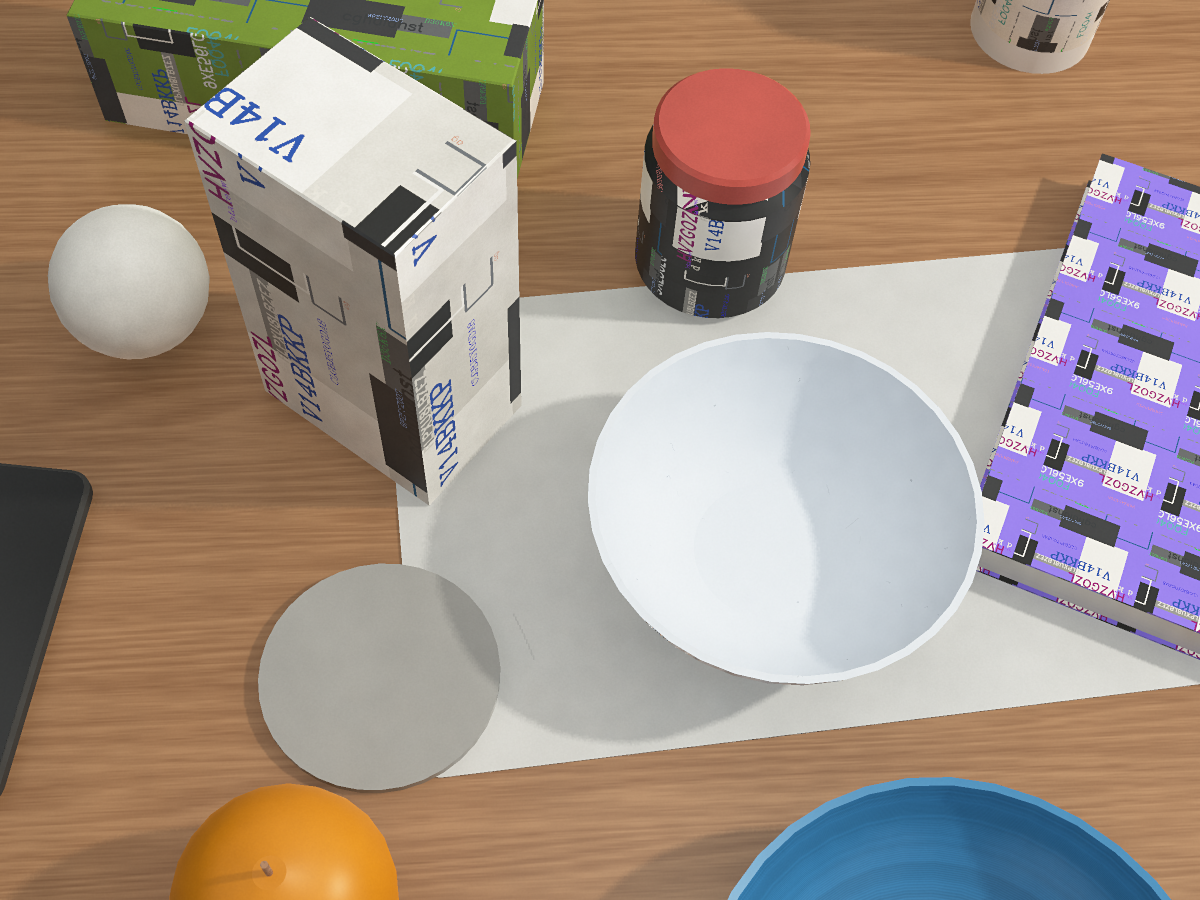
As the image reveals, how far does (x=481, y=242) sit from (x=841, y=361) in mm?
172

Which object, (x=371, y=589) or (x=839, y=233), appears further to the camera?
(x=839, y=233)

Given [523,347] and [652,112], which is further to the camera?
[652,112]

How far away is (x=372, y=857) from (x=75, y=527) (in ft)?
0.68

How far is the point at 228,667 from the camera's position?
58.5 cm

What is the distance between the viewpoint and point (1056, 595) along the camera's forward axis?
610 millimetres

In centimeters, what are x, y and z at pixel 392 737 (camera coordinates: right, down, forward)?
(-8.0, 11.1, 56.8)

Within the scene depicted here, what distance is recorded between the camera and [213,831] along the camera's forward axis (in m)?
0.49

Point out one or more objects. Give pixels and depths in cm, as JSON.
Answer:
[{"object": "jar", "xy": [721, 192], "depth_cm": 59.9}, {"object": "box", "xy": [369, 252], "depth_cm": 48.2}]

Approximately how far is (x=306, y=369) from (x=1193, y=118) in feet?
1.55

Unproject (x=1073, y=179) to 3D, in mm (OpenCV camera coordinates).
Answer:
(235, -134, 728)

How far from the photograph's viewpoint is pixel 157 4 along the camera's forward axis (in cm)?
66.8

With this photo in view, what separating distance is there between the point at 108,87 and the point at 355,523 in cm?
25.7

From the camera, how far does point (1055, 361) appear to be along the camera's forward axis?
64.7cm

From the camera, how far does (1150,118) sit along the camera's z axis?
75.1 cm

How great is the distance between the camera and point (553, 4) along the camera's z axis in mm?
776

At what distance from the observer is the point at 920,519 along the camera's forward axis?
0.60 m

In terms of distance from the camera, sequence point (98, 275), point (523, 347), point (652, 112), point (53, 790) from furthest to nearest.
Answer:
point (652, 112) > point (523, 347) > point (98, 275) > point (53, 790)
